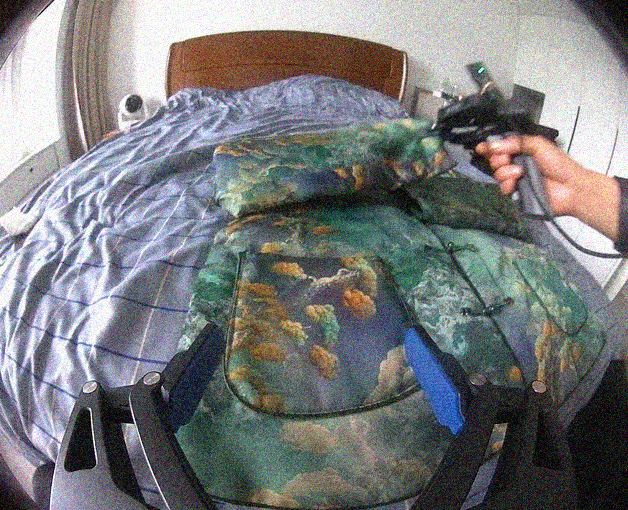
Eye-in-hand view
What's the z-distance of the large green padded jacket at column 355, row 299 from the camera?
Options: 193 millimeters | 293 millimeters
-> 193 millimeters
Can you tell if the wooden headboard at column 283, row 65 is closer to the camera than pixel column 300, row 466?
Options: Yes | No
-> No
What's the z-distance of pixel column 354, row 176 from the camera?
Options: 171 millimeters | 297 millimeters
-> 297 millimeters
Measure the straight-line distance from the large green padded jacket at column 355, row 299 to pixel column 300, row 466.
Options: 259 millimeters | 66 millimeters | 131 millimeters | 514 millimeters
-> 131 millimeters
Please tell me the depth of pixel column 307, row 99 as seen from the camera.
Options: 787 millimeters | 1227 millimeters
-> 1227 millimeters
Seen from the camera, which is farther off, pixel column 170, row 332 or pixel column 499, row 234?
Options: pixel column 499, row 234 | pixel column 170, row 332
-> pixel column 499, row 234
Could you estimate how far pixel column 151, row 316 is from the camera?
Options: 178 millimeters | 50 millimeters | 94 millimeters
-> 178 millimeters
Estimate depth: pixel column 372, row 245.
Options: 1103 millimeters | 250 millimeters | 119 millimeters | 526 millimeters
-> 250 millimeters
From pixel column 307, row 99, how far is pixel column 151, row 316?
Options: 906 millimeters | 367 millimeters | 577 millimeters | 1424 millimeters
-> 1424 millimeters
